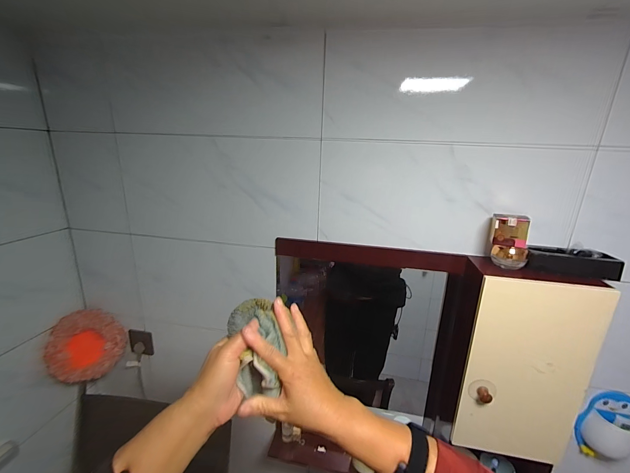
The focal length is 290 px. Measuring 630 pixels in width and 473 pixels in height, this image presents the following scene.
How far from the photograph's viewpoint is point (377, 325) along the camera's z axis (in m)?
1.605

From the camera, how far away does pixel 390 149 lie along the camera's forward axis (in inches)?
28.72

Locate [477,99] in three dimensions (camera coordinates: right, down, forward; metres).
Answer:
(0.364, -0.307, 0.656)

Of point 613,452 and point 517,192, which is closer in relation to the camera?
point 517,192

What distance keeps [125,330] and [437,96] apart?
1.292 meters

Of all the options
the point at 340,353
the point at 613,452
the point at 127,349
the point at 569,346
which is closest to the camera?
the point at 569,346

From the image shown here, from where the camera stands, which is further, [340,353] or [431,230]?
[340,353]

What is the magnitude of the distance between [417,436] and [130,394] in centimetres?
121.1

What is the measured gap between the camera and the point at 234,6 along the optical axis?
651 mm

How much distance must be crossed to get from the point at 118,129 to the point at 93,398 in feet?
3.340

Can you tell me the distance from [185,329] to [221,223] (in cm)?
50.7

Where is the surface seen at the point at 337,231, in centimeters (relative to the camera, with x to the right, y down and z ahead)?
(6.3, -1.4, 80.9)

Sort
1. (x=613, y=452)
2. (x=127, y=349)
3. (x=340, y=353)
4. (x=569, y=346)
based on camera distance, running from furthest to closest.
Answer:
(x=340, y=353), (x=127, y=349), (x=613, y=452), (x=569, y=346)

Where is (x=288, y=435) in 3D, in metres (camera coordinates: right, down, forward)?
(-0.092, 0.681, 1.003)

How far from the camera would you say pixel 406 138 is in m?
0.726

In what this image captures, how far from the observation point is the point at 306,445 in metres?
0.990

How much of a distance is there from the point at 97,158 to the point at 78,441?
101.5 centimetres

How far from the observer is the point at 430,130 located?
712 mm

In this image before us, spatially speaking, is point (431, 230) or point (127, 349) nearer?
point (431, 230)

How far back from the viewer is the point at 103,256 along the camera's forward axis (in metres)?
1.125

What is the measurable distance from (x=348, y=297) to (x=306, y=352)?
3.793ft

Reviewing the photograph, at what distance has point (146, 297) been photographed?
1065mm

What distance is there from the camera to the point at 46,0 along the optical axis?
0.686 m
